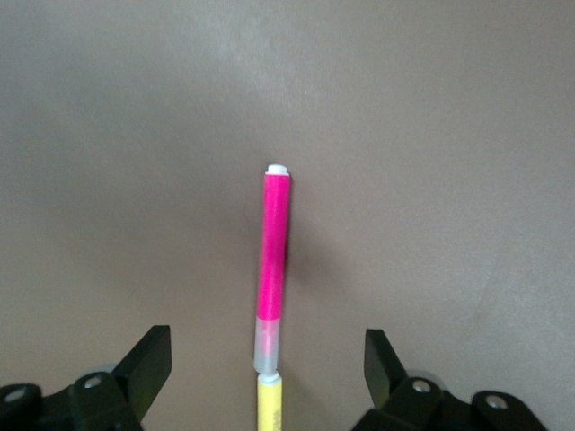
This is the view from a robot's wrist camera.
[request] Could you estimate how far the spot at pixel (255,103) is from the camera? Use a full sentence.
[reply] From the viewpoint of this photo, the spot at pixel (255,103) is 22.2 centimeters away.
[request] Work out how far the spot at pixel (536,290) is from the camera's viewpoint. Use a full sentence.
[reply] The distance between the lens and the spot at pixel (536,290) is 20.0 centimeters.
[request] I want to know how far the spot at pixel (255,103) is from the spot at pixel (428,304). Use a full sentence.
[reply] The segment joining the spot at pixel (255,103) and the spot at pixel (428,304) has a length of 16.5 centimeters.
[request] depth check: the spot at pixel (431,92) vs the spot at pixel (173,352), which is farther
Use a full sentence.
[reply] Of the spot at pixel (431,92) and the spot at pixel (173,352), the one sitting further away is the spot at pixel (173,352).
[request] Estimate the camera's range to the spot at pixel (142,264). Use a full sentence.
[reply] The image puts the spot at pixel (142,264) at a depth of 24.2 centimeters.
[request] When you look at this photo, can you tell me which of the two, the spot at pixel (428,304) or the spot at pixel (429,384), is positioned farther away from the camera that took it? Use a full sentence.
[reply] From the camera's viewpoint, the farther of the spot at pixel (428,304) and the spot at pixel (429,384) is the spot at pixel (428,304).
